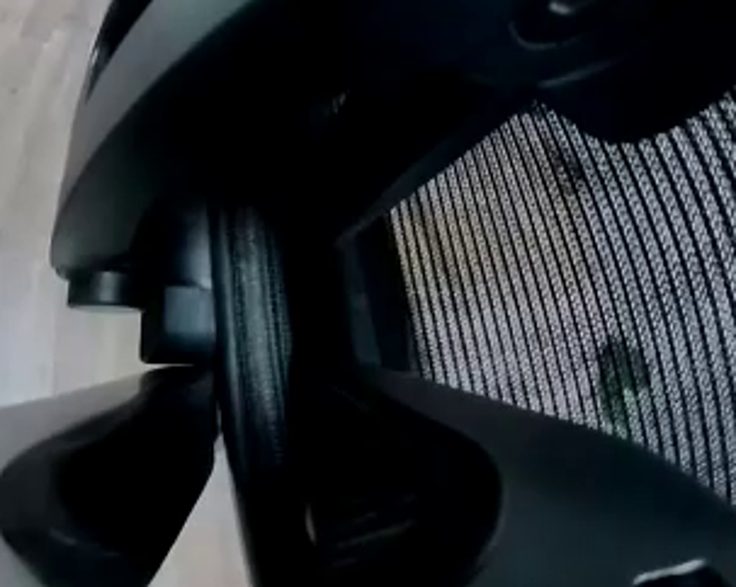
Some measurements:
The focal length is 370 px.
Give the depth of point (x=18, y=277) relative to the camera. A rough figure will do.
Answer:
About 59 cm
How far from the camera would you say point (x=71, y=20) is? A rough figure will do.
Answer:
About 68 cm
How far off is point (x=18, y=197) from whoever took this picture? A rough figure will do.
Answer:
About 59 cm
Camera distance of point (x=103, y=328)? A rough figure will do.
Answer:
About 74 cm
